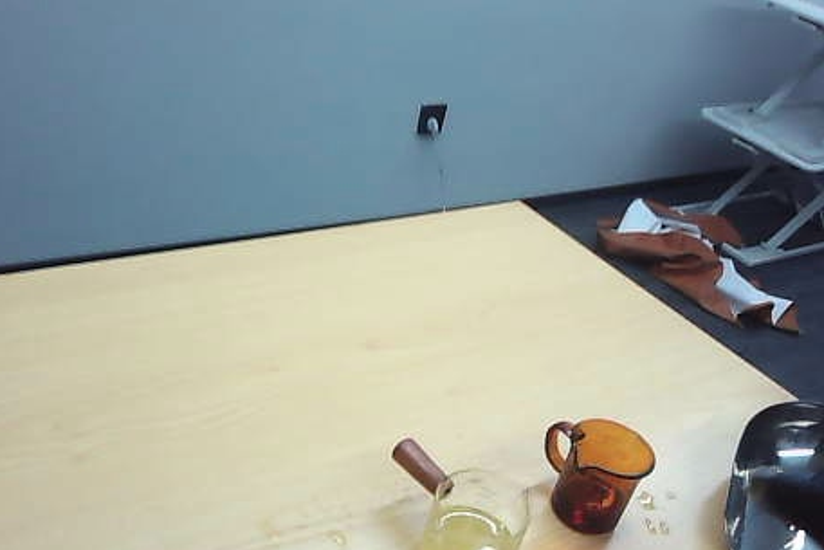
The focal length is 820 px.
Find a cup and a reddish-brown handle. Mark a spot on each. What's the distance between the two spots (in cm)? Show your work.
Cup: at (608, 457), depth ≈ 56.2 cm
Reddish-brown handle: at (408, 455), depth ≈ 53.6 cm
Gap across the image ≈ 13.7 cm
Depth gap = 56.2 - 53.6 = 2.6 cm
Straight-line distance = √(gap across the image² + depth gap²) = √(13.7² + 2.6²) = 13.9 cm
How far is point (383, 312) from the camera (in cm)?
74.9
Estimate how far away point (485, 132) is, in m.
2.52
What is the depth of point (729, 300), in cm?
247.5
